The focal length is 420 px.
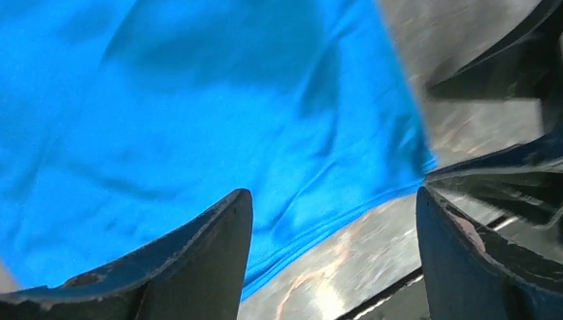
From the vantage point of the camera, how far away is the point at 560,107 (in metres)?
0.240

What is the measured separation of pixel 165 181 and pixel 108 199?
0.102ft

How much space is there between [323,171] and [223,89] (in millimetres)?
89

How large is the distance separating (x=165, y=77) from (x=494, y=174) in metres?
0.197

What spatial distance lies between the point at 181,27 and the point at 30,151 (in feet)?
0.324

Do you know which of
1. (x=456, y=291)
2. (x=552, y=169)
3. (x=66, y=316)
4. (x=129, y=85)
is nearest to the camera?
(x=66, y=316)

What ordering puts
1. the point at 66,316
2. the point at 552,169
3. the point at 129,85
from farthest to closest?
the point at 129,85 → the point at 552,169 → the point at 66,316

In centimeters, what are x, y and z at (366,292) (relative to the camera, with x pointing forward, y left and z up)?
(33.4, -6.9, -10.6)

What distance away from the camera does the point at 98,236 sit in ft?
0.822

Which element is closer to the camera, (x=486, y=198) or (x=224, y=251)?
(x=224, y=251)

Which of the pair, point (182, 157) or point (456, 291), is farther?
point (182, 157)

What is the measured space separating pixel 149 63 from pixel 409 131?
183mm

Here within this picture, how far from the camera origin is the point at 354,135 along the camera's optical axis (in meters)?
0.293

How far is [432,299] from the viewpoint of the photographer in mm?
120

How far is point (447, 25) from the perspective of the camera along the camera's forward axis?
301mm

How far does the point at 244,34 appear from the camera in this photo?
0.249m

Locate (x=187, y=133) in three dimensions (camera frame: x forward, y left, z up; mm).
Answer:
(254, 54, 16)

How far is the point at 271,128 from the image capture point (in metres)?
0.271

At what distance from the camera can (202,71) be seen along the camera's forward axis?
24.7 centimetres

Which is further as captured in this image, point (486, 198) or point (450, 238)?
point (486, 198)

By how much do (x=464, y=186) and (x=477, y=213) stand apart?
0.128 metres

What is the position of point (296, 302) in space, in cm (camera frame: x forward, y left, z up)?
(31.2, -1.2, -10.3)

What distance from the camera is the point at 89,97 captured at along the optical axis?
233 millimetres
